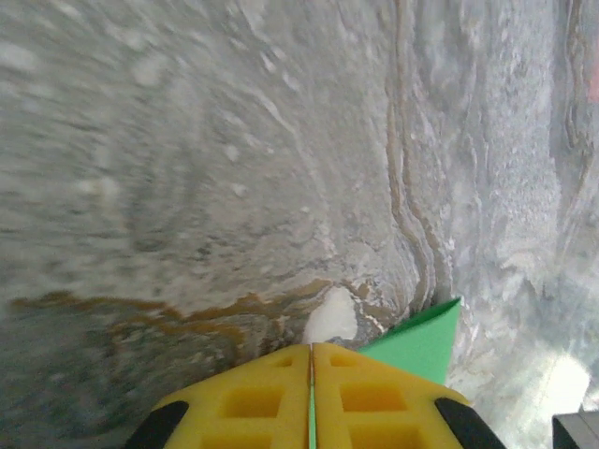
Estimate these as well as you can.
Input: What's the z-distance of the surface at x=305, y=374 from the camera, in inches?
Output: Looks like 2.9 inches.
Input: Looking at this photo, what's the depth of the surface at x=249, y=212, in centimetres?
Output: 7.2 centimetres from the camera.
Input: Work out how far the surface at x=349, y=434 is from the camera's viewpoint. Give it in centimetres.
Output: Close to 5.5 centimetres.
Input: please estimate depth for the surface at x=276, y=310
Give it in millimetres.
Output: Maybe 84 millimetres.
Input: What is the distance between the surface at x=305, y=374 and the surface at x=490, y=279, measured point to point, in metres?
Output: Approximately 0.124 metres.
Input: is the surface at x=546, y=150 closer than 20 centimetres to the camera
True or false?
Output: true
